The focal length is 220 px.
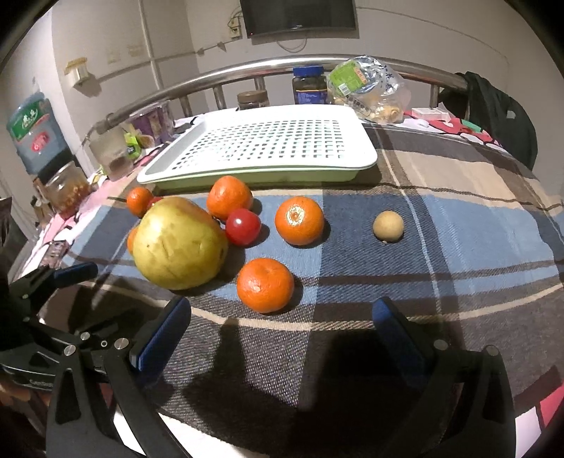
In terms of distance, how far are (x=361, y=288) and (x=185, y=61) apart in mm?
1870

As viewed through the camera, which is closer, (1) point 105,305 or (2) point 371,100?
(1) point 105,305

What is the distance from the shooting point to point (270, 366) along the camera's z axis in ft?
0.379

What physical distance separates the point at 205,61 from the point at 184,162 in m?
1.672

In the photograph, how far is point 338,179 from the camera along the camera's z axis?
0.227 m

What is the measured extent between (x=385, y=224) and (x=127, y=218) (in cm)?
31.2

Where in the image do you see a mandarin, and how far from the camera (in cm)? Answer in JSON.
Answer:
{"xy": [265, 284], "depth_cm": 12.6}

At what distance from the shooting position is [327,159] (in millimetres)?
201

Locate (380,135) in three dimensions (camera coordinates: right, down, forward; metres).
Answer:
(0.177, -0.177, 0.324)

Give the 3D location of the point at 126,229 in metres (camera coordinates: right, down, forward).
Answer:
(-0.201, -0.007, 0.231)

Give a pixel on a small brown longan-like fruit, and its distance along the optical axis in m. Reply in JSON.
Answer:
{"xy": [388, 226], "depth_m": 0.158}

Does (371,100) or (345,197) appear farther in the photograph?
(371,100)

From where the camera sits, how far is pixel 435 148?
282 millimetres

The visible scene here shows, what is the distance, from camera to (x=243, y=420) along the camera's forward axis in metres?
0.091

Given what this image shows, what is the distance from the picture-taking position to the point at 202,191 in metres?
0.260

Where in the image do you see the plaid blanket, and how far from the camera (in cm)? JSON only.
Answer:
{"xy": [458, 197], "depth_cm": 19.2}

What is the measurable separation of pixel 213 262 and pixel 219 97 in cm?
66.2

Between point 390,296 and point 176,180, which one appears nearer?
point 390,296

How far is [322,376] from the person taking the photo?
0.350 ft

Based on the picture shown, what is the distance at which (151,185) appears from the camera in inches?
11.92
